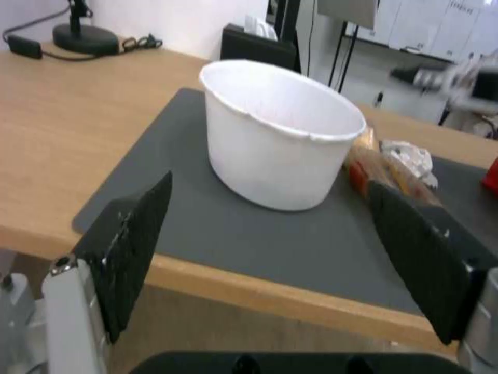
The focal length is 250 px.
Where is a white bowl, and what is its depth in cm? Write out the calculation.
Position in the image: (268, 148)
Edge pixels: (206, 106), (340, 166)
Size in the image = √((340 − 206)² + (166 − 106)²) = 147 px
Real size ≈ 17.6 cm
Depth = focal length × real size / size in the image = 250 × 17.6 / 147 = 29.9 cm
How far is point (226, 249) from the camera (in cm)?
26.3
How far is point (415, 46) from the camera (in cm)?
261.7
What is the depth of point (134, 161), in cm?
33.2
